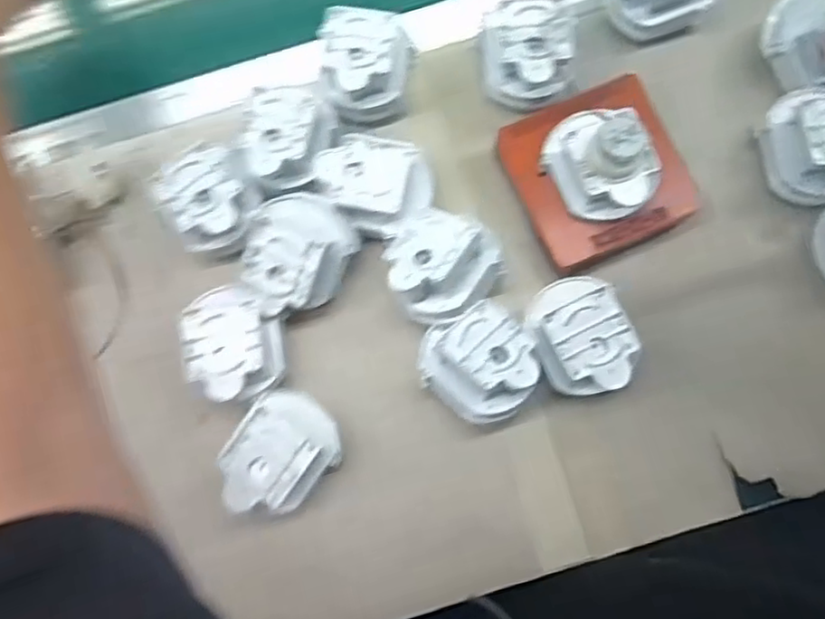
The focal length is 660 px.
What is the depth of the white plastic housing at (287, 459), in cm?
39.3
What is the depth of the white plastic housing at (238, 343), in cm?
40.7
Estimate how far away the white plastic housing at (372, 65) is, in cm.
43.9
